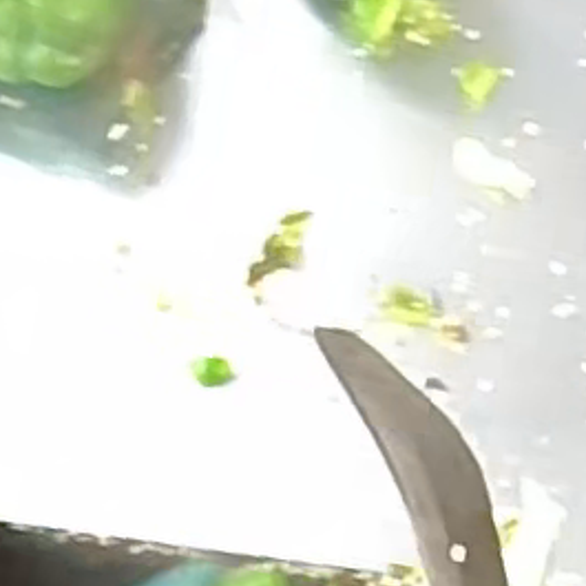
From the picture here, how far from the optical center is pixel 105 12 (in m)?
0.67

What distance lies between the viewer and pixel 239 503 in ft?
1.78

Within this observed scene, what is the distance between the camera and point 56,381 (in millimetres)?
575

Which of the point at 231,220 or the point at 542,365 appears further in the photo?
the point at 231,220

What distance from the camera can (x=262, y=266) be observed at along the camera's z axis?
600 mm

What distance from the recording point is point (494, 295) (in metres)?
0.58

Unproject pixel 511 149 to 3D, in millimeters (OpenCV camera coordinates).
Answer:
(108, -71, 621)

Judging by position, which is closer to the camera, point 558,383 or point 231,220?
point 558,383

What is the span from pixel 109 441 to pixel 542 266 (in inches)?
8.39

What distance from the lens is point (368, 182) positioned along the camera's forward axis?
62.0cm

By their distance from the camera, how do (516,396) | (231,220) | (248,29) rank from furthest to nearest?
(248,29) → (231,220) → (516,396)

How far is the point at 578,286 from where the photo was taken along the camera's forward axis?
1.883 feet

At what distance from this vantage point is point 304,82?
659 millimetres

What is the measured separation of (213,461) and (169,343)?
61mm

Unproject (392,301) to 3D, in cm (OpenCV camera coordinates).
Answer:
(4.6, 0.4, 58.3)

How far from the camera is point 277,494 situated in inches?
21.45

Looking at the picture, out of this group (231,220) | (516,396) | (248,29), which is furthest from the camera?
(248,29)

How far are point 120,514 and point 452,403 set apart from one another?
151 mm

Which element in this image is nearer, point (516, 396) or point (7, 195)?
point (516, 396)

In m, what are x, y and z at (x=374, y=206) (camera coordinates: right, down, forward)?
(0.040, -0.041, 0.612)

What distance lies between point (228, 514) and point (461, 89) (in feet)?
0.82

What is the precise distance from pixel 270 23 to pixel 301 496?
0.27 metres
